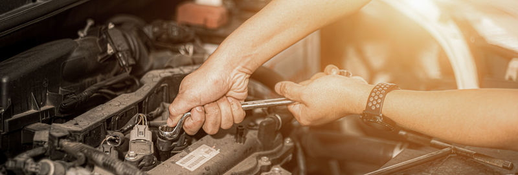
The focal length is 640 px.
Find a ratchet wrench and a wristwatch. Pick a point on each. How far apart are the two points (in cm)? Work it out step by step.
Ratchet wrench: pixel (244, 104), depth ≈ 92.2 cm
Wristwatch: pixel (377, 108), depth ≈ 84.1 cm
Offset across the image ≈ 17.6 cm
Depth offset = 92.2 - 84.1 = 8.1 cm
Total distance = √(offset across the image² + depth offset²) = √(17.6² + 8.1²) = 19.4 cm
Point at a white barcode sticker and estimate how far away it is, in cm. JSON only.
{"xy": [197, 157], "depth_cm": 85.6}
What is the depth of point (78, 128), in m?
0.796
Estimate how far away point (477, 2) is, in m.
1.126
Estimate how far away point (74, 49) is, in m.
0.920
